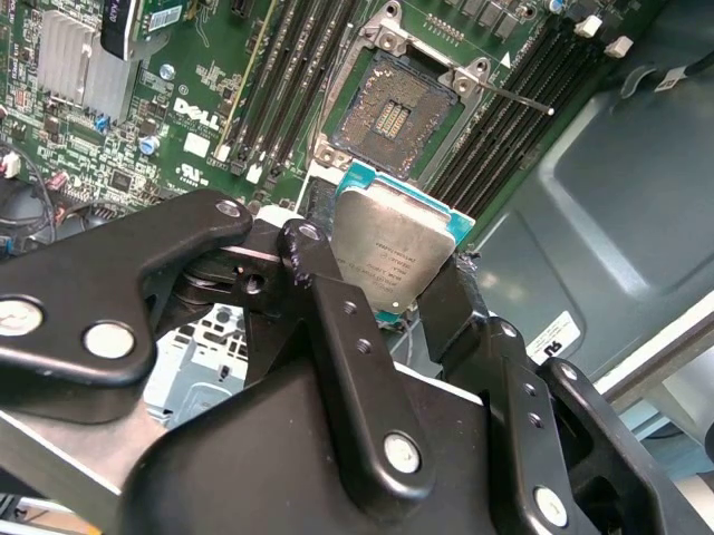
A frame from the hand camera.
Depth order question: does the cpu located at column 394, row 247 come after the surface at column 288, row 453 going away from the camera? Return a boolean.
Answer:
True
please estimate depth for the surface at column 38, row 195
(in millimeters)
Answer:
278 millimeters.
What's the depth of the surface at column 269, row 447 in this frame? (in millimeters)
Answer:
62 millimeters.
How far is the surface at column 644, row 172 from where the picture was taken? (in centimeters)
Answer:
19.7 centimeters.
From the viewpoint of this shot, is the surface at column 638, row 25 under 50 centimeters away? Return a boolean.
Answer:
True
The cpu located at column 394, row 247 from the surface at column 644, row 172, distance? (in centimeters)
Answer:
13.4 centimeters.
